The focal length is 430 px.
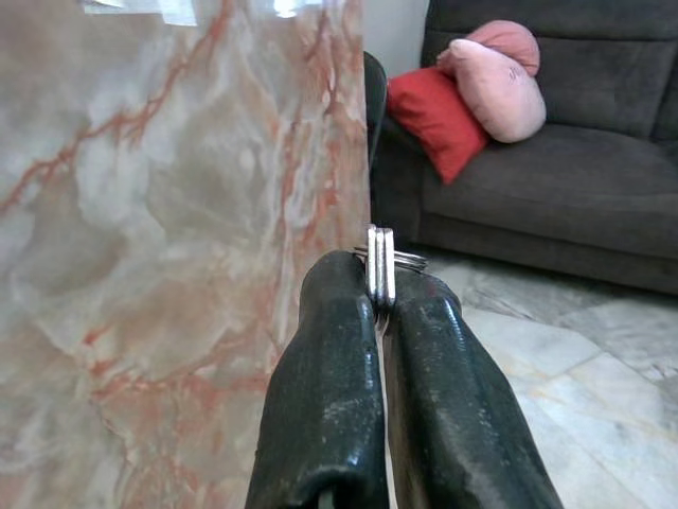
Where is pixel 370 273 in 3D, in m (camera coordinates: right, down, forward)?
(0.005, 0.004, 0.083)

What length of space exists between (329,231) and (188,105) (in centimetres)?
33.1

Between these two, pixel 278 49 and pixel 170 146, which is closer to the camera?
pixel 170 146

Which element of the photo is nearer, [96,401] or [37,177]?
[37,177]

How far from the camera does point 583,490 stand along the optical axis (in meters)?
0.872

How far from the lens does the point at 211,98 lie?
340 millimetres

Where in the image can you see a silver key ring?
[381,263]

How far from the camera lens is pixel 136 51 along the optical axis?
26.6 cm

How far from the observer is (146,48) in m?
0.274

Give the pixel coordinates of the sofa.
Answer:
[551,179]

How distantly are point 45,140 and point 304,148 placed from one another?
31.8 cm

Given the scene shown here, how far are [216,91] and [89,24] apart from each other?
115mm

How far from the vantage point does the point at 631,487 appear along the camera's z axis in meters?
0.874

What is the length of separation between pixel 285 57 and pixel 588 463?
39.11 inches

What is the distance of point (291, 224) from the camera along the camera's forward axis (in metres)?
0.502

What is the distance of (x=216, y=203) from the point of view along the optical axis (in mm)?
362

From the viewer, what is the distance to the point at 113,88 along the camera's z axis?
10.03 inches

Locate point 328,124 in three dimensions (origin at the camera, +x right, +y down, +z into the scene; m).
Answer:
(-0.020, -0.169, 0.577)

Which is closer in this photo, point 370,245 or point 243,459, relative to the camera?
point 370,245
